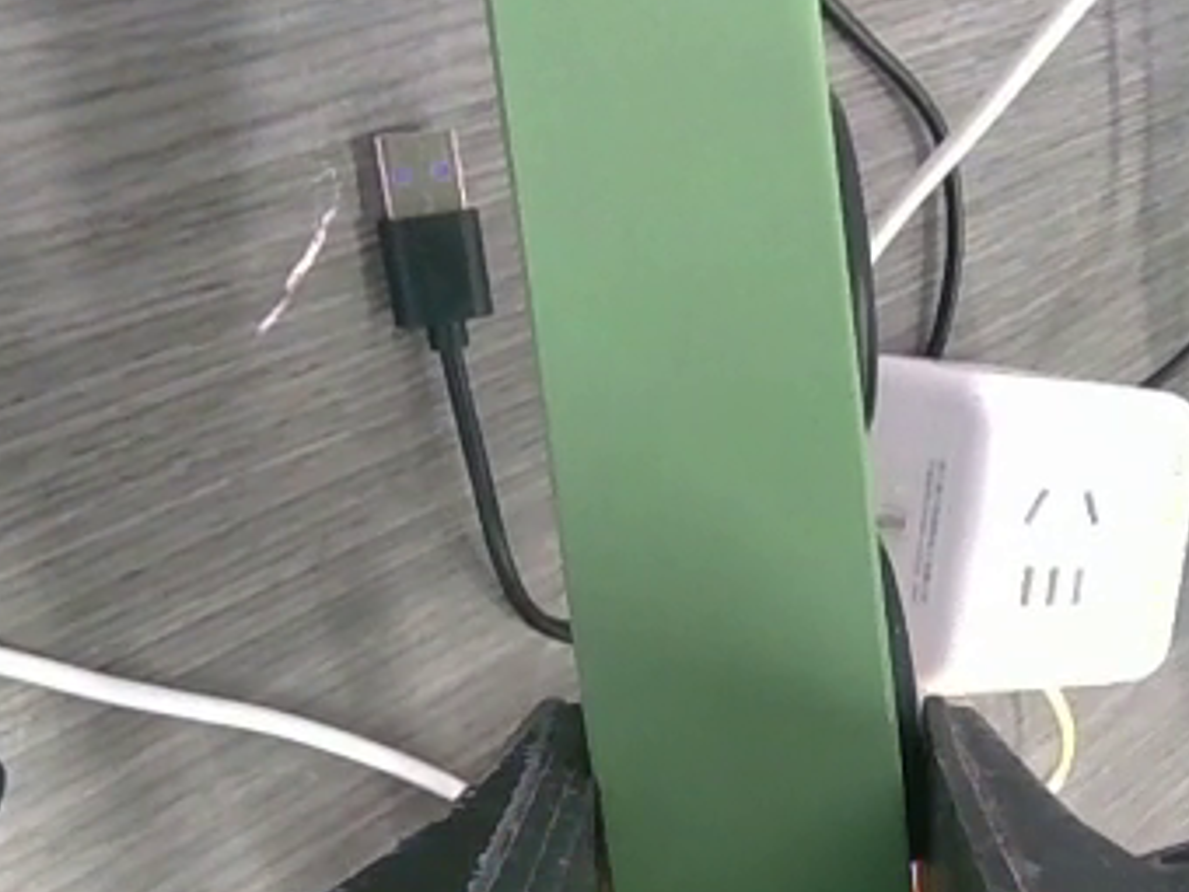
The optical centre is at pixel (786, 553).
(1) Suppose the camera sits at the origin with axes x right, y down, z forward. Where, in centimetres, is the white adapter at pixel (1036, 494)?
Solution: (4.4, -1.0, 24.0)
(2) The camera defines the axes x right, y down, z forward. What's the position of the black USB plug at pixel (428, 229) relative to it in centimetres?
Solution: (-5.4, -4.9, 20.7)
